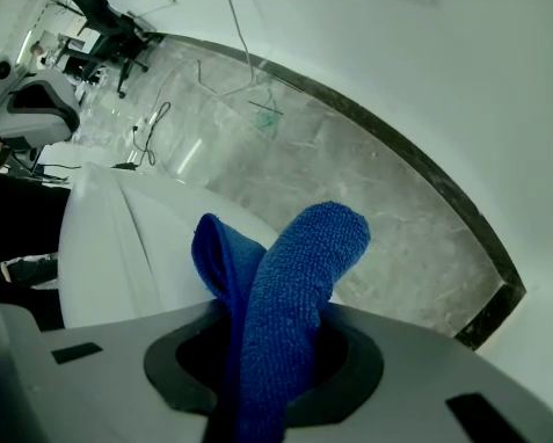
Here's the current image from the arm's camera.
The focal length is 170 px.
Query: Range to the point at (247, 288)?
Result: roughly 77 mm
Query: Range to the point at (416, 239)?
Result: roughly 383 mm
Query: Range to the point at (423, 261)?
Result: roughly 374 mm
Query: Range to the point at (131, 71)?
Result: roughly 1121 mm
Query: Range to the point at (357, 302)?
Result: roughly 435 mm
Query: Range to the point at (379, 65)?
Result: roughly 219 mm
